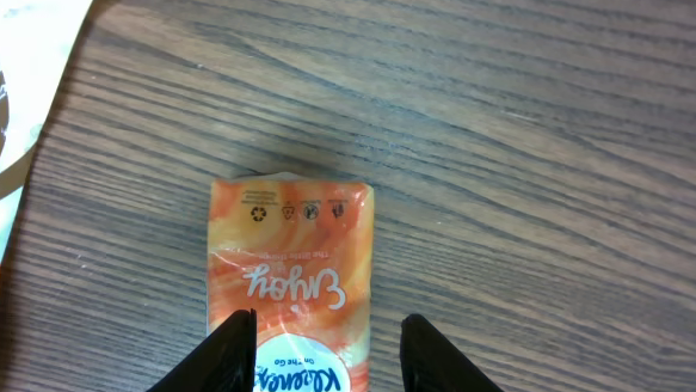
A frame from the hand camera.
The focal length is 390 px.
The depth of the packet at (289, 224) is 11 centimeters.
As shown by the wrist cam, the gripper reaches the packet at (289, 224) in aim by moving up.
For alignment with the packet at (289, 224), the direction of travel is left.
